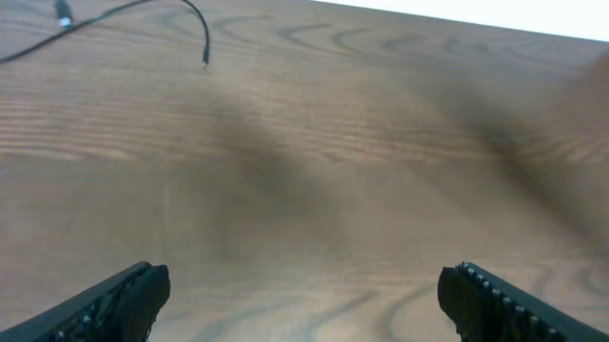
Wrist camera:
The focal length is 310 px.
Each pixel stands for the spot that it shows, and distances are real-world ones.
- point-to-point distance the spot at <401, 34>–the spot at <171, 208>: 52 cm.
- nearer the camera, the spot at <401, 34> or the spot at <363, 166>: The spot at <363, 166>.
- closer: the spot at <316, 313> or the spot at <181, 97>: The spot at <316, 313>.
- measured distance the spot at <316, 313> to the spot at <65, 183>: 32 cm.
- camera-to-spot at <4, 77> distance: 39 cm.
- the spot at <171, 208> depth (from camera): 36 cm.
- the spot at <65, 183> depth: 35 cm.
